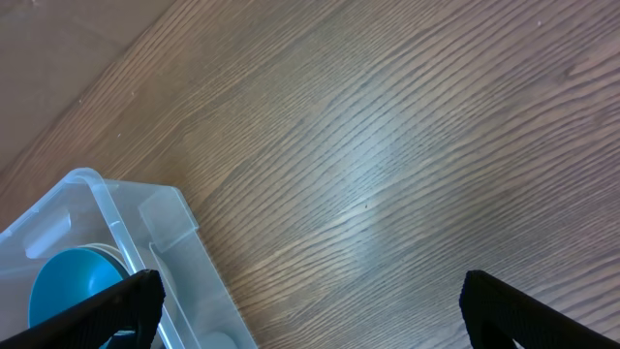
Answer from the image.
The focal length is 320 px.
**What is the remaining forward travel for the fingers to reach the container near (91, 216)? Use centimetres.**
23.9 cm ahead.

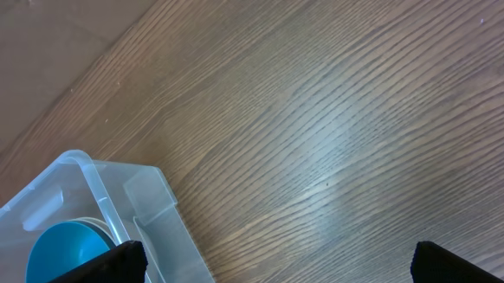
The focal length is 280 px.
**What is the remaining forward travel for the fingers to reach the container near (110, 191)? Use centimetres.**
19.3 cm ahead.

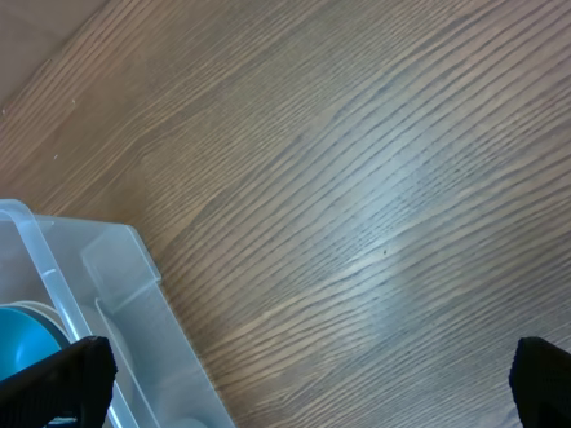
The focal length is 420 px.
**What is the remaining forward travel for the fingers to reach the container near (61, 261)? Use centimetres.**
19.5 cm ahead.

